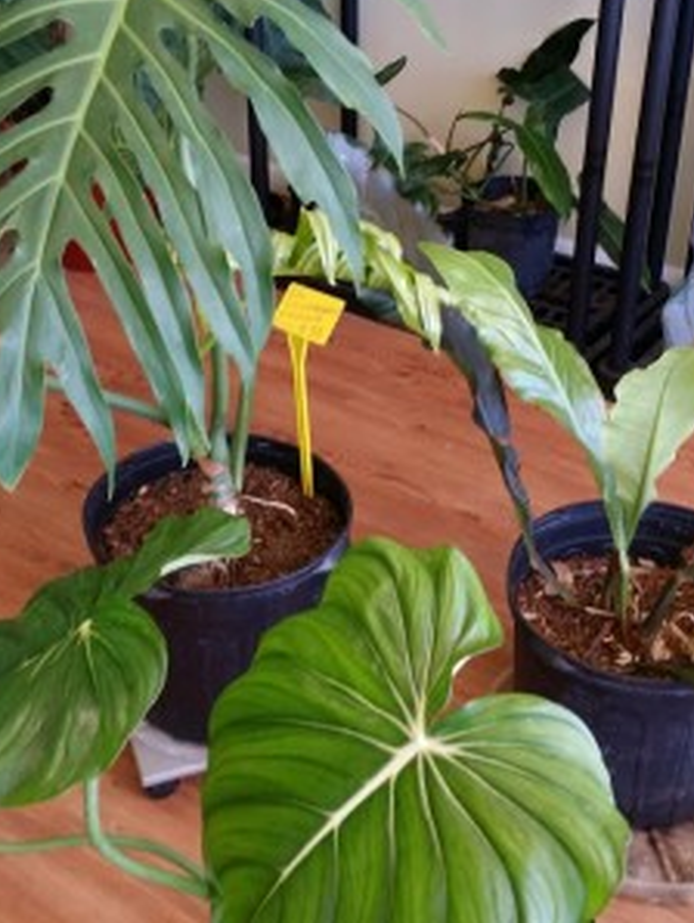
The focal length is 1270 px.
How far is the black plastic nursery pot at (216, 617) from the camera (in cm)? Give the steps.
Endpoints: (174, 444), (174, 739)
Actual size ≈ 28.4 cm
Size in the image = 739 − 444 = 295 px
Distance from the camera = focal length × actual size / size in the image = 1270 × 28.4 / 295 = 122.3 cm
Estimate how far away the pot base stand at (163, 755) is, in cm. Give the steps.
Endpoints: (131, 753), (206, 753)
Actual size ≈ 7.7 cm
Size in the image = 206 − 131 = 75 px
Distance from the camera = focal length × actual size / size in the image = 1270 × 7.7 / 75 = 130.4 cm
